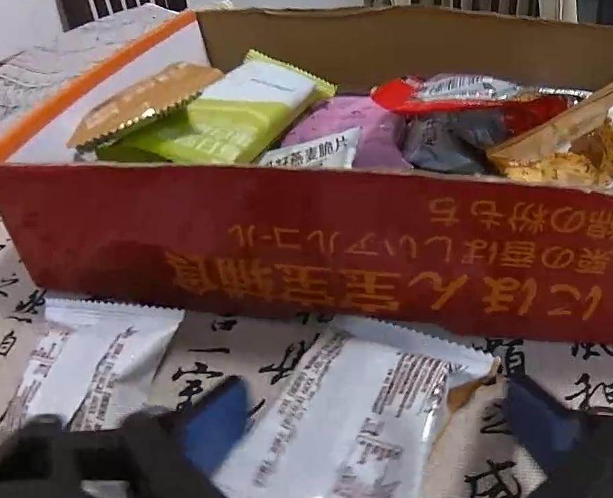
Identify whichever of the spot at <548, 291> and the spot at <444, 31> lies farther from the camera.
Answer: spot at <444, 31>
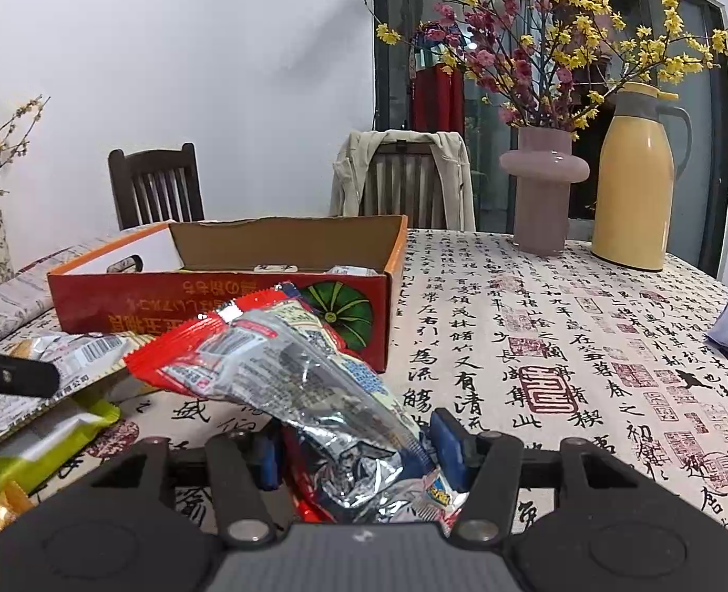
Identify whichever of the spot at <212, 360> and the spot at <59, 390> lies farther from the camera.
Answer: spot at <59, 390>
